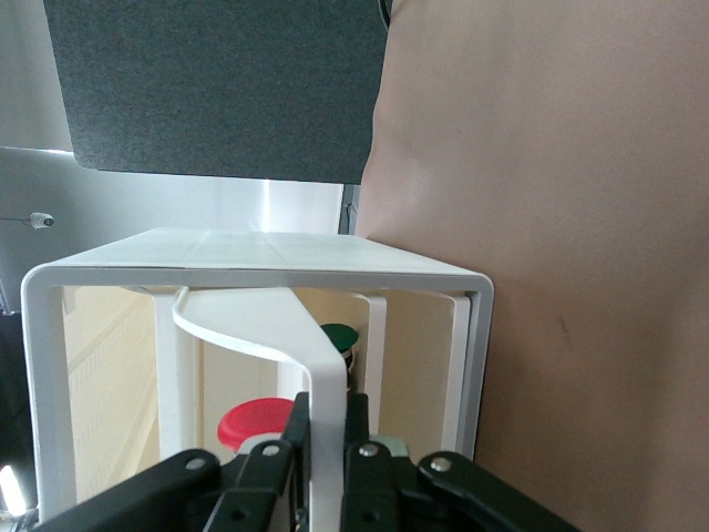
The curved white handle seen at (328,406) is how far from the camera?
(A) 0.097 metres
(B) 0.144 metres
(B)
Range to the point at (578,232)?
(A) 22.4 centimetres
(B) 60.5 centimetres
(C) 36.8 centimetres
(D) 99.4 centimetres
(A)
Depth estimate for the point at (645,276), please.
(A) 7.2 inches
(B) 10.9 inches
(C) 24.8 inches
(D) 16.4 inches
(A)
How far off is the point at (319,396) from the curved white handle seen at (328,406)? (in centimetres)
0.4 centimetres
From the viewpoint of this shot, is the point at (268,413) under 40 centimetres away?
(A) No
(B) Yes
(B)
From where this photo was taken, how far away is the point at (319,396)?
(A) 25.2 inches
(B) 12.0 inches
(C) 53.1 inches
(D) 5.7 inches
(D)
